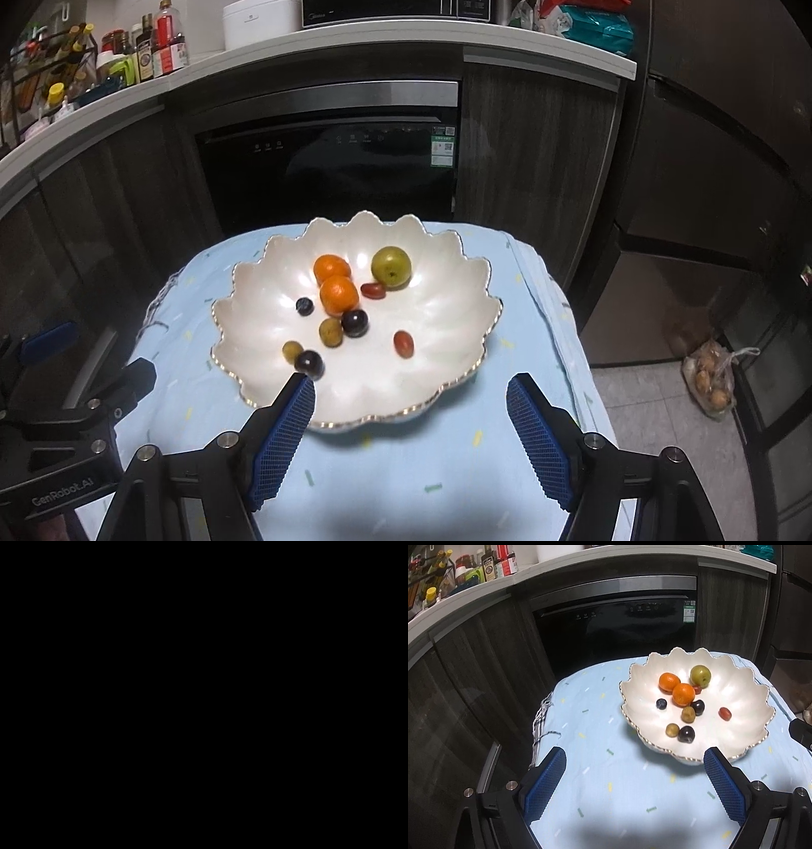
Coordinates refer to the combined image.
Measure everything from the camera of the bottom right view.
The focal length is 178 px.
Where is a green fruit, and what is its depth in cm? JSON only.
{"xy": [700, 674], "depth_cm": 35.6}
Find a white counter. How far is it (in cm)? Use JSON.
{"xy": [637, 548], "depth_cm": 38.0}
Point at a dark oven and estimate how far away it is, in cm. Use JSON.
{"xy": [616, 629], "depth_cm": 59.7}
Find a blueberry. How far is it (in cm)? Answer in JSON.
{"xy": [661, 703], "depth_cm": 34.2}
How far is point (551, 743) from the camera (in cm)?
30.5
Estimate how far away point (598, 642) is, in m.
0.630
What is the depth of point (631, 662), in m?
0.491
